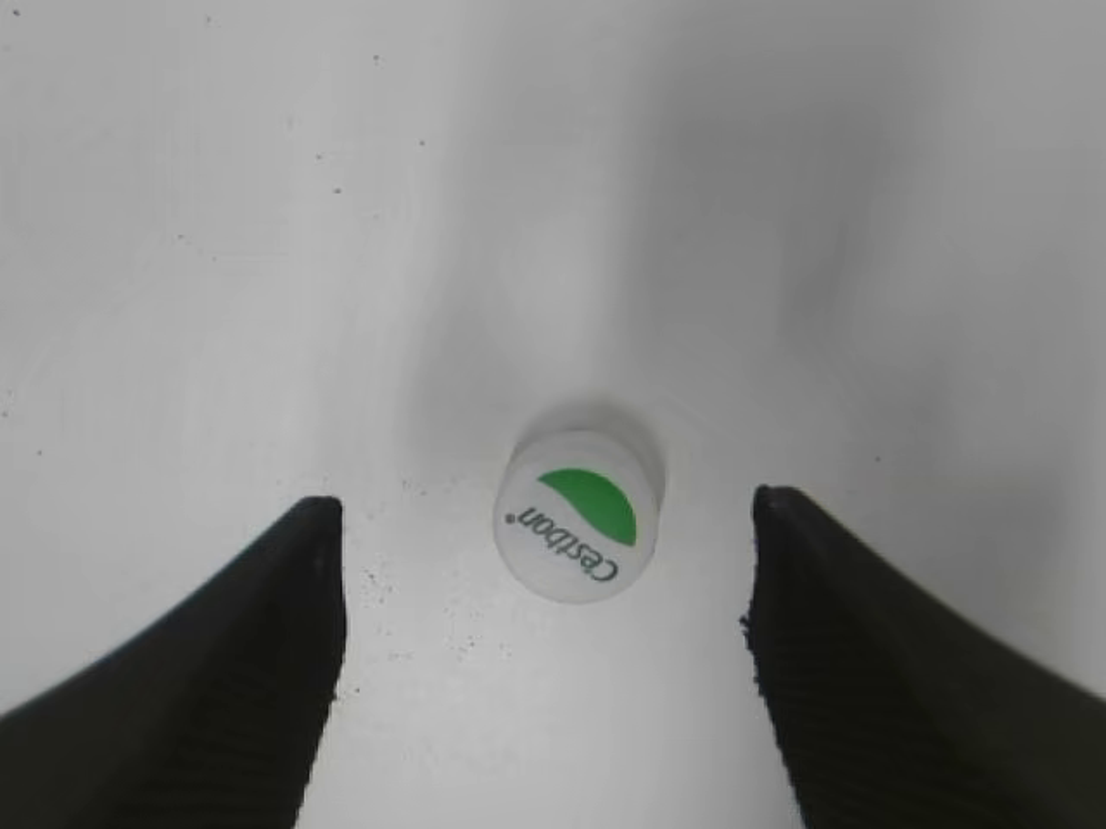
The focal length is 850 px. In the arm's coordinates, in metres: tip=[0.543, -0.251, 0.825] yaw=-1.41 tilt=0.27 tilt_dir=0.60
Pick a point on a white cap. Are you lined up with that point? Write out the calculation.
White cap: pixel (578, 499)
Going straight down, the gripper lands at: (565, 494)
Gap right in the image ≈ 0.002 m
Gap up in the image ≈ 0.000 m
Image right, in the arm's axes = (cos(yaw), sin(yaw)) = (cos(-1.41), sin(-1.41)) = (0.160, -0.987)
Image up, in the arm's axes = (-sin(yaw), cos(yaw)) = (0.987, 0.160)
Move = gap right × image right + gap up × image up = 0.002 × (0.160, -0.987) + 0.000 × (0.987, 0.160) = (0.000, -0.002) m
Goal = tip + move = (0.543, -0.251) + (0.000, -0.002) = (0.543, -0.253) m
Distance to move = √(0.000² + (-0.002)²) = 0.002 m
Lined up (within 0.02 m)? 0.002 < 0.02, so yes
